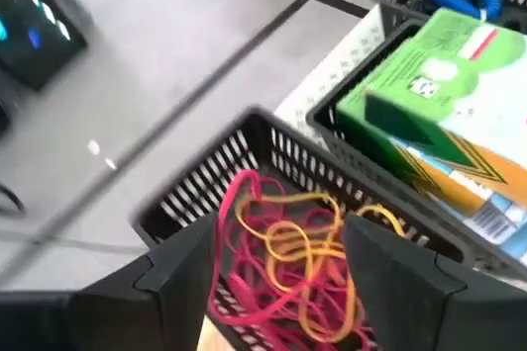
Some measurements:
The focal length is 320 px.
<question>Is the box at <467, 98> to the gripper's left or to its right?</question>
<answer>Right.</answer>
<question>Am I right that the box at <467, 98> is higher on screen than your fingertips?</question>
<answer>Yes.</answer>
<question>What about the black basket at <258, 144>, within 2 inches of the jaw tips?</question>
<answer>No.</answer>
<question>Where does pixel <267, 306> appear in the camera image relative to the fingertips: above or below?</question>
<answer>Below.</answer>
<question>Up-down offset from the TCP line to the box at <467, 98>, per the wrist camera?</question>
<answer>1.5 inches up.</answer>
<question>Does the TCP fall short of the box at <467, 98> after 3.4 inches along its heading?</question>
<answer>No.</answer>
